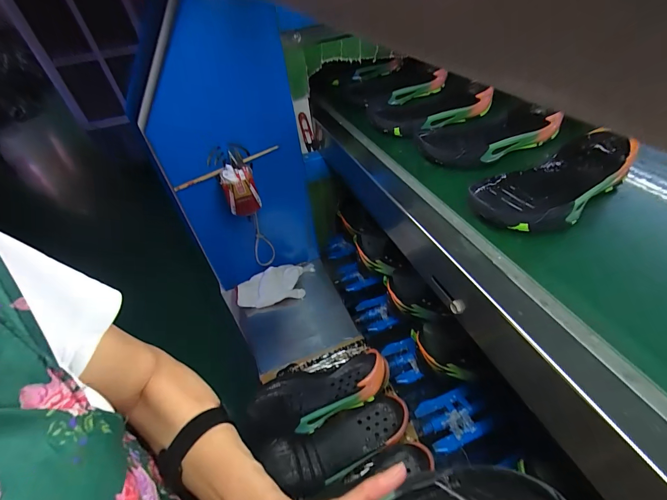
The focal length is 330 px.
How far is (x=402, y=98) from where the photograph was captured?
710 mm

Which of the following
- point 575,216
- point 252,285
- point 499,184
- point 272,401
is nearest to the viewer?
point 575,216

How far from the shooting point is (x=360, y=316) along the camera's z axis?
0.808 metres

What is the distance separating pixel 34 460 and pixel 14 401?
31 millimetres

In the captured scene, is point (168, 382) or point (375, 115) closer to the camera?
point (168, 382)

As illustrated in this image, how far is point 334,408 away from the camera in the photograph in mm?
564

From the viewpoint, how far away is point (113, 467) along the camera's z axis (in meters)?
0.197

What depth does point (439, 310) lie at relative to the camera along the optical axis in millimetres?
727

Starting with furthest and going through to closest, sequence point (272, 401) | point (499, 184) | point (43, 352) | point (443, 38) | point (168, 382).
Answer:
point (443, 38) → point (272, 401) → point (499, 184) → point (168, 382) → point (43, 352)

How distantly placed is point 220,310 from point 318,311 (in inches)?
11.76

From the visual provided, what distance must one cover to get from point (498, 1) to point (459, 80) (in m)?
0.143

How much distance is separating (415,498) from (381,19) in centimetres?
67.3

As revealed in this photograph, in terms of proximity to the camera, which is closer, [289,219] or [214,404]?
[214,404]

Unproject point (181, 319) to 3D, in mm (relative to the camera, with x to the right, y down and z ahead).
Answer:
(-430, 198, 934)

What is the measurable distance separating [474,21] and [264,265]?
2.340 ft

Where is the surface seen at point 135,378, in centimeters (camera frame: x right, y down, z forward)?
(-19.8, 12.8, 33.0)

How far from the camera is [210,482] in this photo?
284mm

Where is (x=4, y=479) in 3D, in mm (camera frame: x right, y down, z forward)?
(-147, 103, 148)

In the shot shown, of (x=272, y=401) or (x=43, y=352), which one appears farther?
(x=272, y=401)

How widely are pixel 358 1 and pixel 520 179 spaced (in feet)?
1.201

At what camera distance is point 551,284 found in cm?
34.4

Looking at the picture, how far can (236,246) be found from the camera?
83.3 centimetres

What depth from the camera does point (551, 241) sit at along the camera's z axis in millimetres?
383
